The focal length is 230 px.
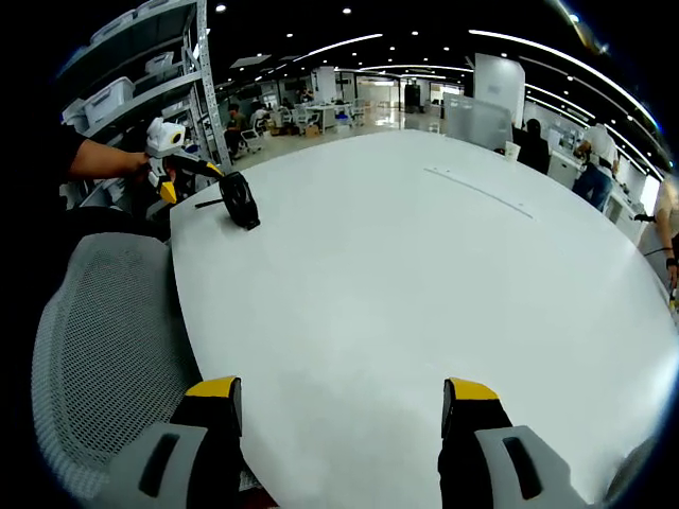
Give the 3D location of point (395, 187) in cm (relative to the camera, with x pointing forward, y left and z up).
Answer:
(39.3, -9.8, 15.3)

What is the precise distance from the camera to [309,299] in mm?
224

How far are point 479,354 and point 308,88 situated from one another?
5718mm

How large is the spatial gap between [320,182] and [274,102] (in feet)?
17.632

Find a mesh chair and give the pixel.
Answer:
(101, 330)

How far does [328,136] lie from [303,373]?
12.828 ft

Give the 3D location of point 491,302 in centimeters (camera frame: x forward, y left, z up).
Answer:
(20.3, -16.2, -3.7)

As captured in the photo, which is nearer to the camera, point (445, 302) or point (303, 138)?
point (445, 302)

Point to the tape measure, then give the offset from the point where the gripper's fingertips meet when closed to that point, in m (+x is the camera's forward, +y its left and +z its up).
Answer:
[241,197], offset (0.213, 0.176, 0.182)

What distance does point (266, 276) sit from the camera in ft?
0.821

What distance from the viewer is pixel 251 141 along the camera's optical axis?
3.573 meters

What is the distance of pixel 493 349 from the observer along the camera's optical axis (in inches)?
6.56

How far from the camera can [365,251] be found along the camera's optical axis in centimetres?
27.1

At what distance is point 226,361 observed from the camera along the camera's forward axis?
17.4cm

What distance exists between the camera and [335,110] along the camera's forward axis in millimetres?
3556

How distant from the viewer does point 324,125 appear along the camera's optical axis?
3489 millimetres

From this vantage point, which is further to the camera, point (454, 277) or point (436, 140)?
point (436, 140)

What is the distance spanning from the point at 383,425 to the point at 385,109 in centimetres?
572.6

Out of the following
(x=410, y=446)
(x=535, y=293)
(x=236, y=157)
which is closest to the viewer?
(x=410, y=446)
